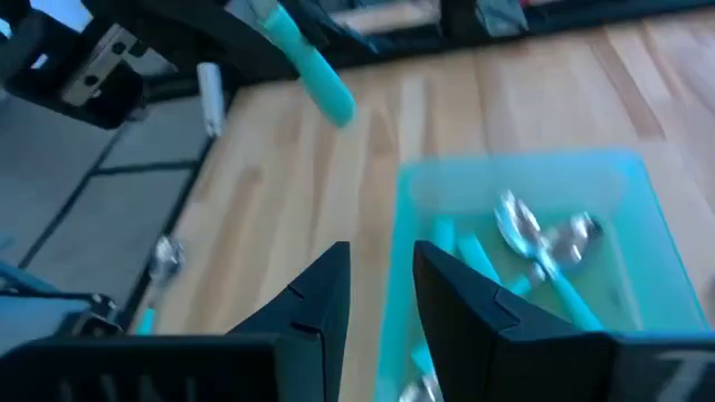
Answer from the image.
Operator: If the arm adds an item to the right end of the row formed by the pale blue handle located at (587,322) and the teal handle located at (326,88), which one does it go next to, the pale blue handle located at (587,322) or the teal handle located at (326,88)?
Robot: the pale blue handle
Operator: If the picture were rotated 90 degrees to the left, would the pale blue handle located at (587,322) sit below or above the teal handle located at (326,88)?
Robot: above
